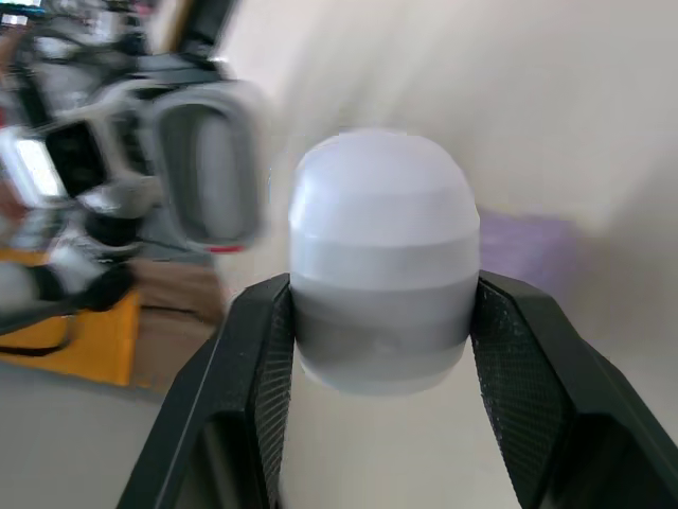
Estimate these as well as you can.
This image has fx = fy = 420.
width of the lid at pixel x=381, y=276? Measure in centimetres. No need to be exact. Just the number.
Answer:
4
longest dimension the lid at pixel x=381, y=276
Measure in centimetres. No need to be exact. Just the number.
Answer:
6
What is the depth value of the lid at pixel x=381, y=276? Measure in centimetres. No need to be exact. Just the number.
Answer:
8
